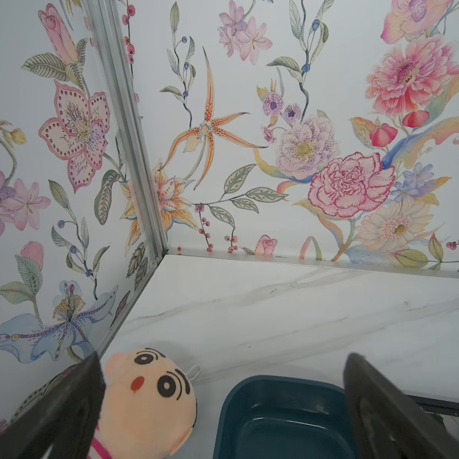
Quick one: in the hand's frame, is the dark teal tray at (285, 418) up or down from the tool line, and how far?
Down 262 millimetres.
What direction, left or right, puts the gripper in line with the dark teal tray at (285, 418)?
Right.
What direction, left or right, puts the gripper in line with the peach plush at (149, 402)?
Left.
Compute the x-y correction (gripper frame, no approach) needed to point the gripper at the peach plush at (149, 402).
Left 78 millimetres / down 199 millimetres.
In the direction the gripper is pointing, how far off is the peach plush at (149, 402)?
107 millimetres.
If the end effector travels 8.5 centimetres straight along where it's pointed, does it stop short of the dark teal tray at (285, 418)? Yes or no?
Yes.
